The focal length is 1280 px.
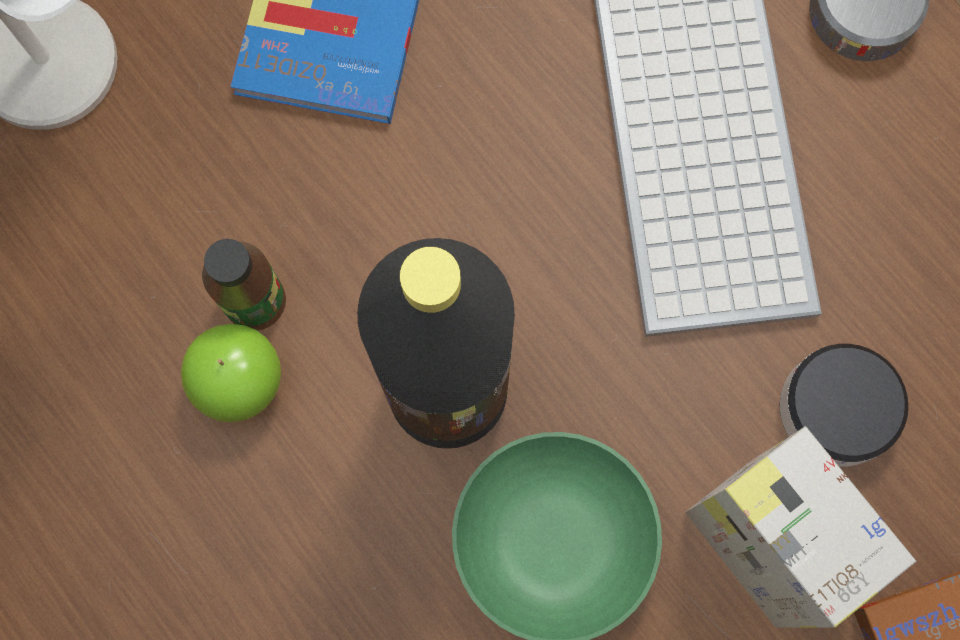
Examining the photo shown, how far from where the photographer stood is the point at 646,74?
97.9cm

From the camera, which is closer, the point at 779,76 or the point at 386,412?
the point at 386,412

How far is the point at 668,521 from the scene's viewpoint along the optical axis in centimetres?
91.6

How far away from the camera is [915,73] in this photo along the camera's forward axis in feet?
3.270

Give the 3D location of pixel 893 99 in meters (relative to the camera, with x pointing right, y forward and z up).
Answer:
(0.321, 0.992, 0.171)

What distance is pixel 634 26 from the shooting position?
0.992 m

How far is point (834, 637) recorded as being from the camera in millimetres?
897

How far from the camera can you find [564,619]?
0.887 meters

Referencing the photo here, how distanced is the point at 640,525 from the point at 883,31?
416 mm

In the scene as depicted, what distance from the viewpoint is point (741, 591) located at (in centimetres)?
90.5

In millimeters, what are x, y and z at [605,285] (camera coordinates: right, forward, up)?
(94, 958, 26)

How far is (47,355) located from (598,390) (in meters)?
0.408

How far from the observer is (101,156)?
0.983 meters

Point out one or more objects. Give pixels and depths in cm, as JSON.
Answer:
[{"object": "can", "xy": [846, 402], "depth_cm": 90.1}, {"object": "bowl", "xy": [556, 537], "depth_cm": 91.0}]

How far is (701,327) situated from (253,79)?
0.389 meters

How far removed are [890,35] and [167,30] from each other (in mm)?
558

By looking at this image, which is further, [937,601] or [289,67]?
[289,67]

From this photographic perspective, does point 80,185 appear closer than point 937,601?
No
